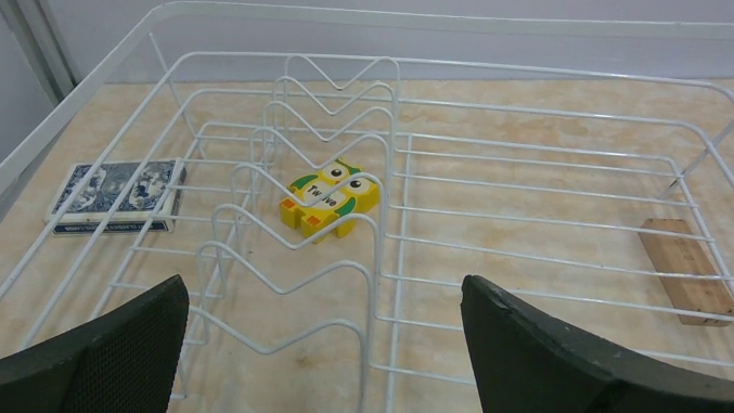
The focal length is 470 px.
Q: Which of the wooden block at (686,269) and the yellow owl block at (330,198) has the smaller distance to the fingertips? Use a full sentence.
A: Of the wooden block at (686,269) and the yellow owl block at (330,198), the manipulator's fingertips sit nearer to the yellow owl block.
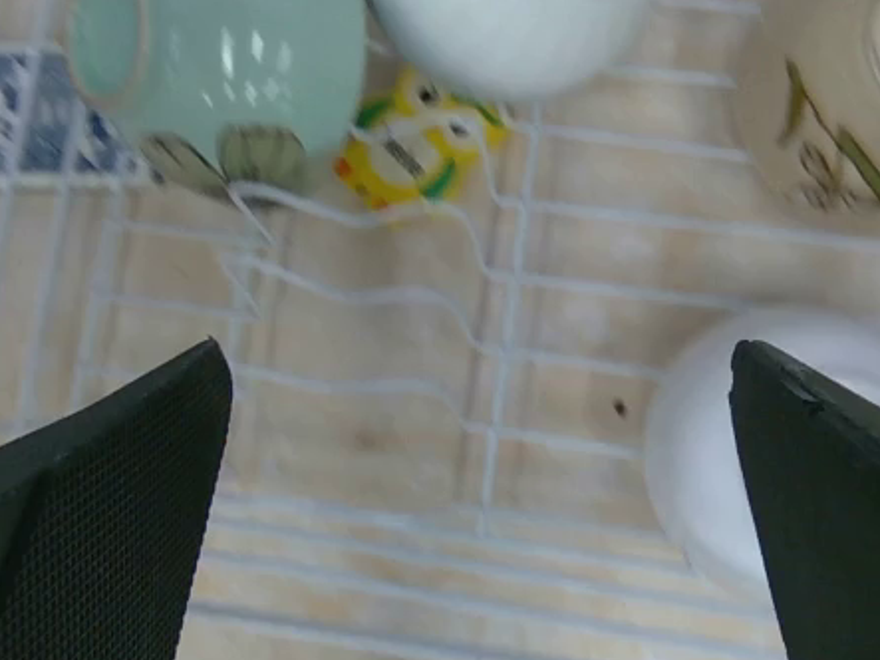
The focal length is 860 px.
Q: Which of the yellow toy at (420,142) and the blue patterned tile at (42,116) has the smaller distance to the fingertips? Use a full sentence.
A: Of the yellow toy at (420,142) and the blue patterned tile at (42,116), the manipulator's fingertips sit nearer to the yellow toy.
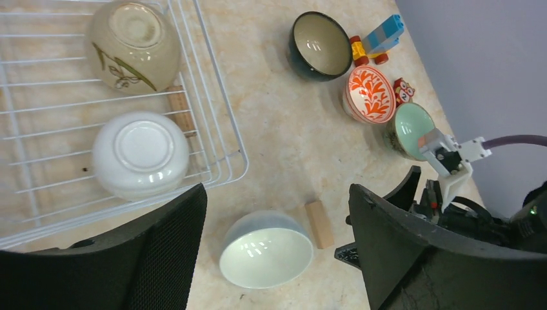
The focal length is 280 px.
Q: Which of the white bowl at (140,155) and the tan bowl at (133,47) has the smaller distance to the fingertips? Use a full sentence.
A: Of the white bowl at (140,155) and the tan bowl at (133,47), the manipulator's fingertips sit nearer to the white bowl.
